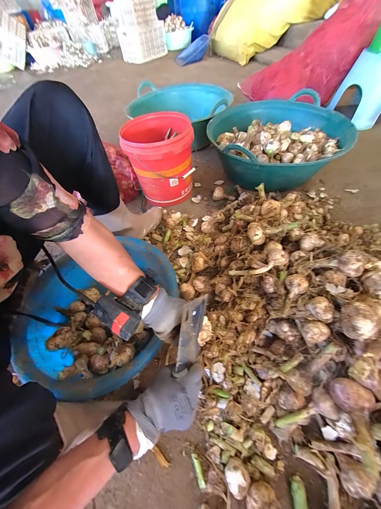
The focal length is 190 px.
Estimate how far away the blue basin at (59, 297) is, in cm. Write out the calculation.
Endpoints: (24, 294), (178, 294)
Physical size ≈ 38.0 cm
Apparent size = 178 - 24 = 154 px
Depth = focal length × physical size / apparent size = 190 × 38.0 / 154 = 46.9 cm
